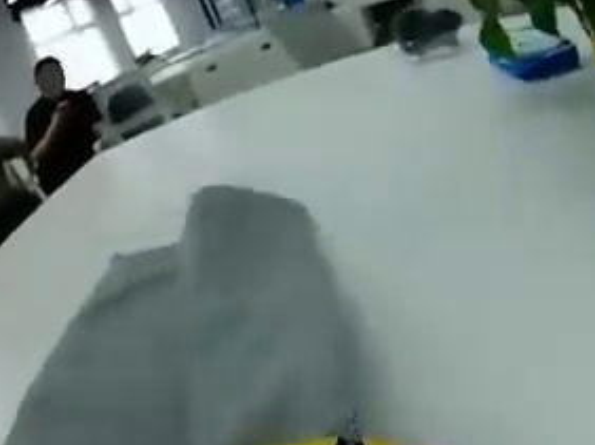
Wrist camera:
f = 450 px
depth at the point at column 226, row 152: 70.4cm
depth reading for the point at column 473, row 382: 19.6cm
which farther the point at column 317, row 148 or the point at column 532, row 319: the point at column 317, row 148
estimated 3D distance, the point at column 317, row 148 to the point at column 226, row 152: 20.7cm
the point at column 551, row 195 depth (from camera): 29.0cm
